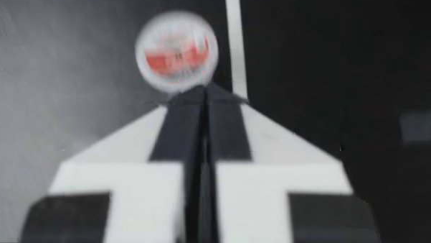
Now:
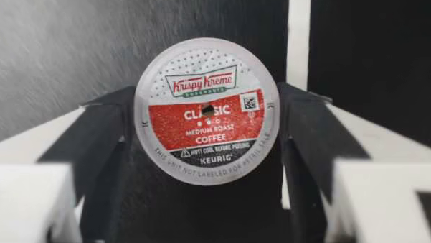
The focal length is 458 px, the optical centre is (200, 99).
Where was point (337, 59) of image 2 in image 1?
[260, 26]
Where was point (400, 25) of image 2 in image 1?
[295, 3]
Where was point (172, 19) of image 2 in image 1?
[159, 16]
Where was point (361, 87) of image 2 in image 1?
[277, 40]
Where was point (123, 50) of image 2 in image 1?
[132, 38]
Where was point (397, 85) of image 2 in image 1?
[299, 37]
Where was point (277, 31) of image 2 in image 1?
[222, 15]
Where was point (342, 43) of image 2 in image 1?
[262, 17]
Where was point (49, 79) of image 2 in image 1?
[87, 60]
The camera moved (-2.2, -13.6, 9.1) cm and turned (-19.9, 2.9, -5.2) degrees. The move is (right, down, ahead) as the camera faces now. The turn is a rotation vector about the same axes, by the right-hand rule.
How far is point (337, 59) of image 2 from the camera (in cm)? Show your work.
In image 1: (260, 26)
Lens distortion: small
Corrected for the turn = (260, 26) rotated by (19.9, -2.9, 5.2) degrees = (257, -147)
Disparity in y = -147 - 59 = -206 px
Pixels from centre = -147 - 99 = -246 px
Depth = (focal length * move down - pixels from centre * move ahead) / disparity = (458 * (-13.6) - (-246) * 9.1) / (-206) = (-6228.8 - (-2238.6)) / (-206) = -3990.2 / (-206) = 19.4 cm
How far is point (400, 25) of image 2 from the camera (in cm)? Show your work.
In image 1: (295, 3)
Lens distortion: small
Corrected for the turn = (295, 3) rotated by (19.9, -2.9, 5.2) degrees = (300, -172)
Disparity in y = -172 - 25 = -197 px
Pixels from centre = -172 - 99 = -271 px
Depth = (focal length * move down - pixels from centre * move ahead) / disparity = (458 * (-13.6) - (-271) * 9.1) / (-197) = (-6228.8 - (-2466.1)) / (-197) = -3762.7 / (-197) = 19.1 cm
